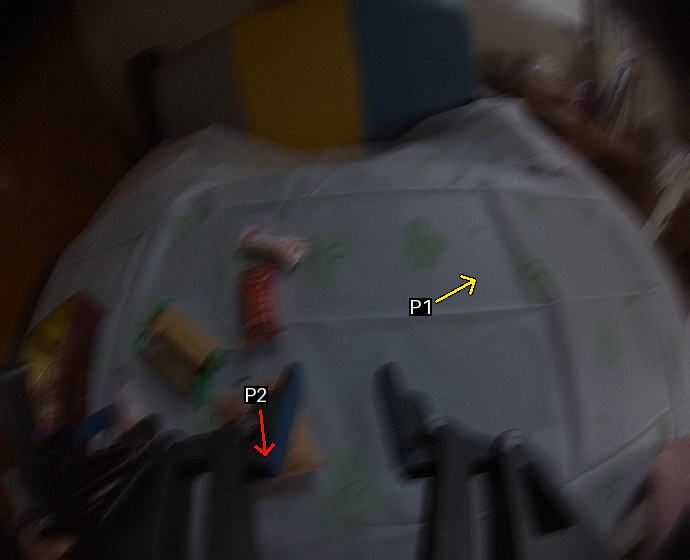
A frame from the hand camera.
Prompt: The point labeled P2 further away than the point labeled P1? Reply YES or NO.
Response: NO

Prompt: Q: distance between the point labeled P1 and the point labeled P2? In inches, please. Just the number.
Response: 9

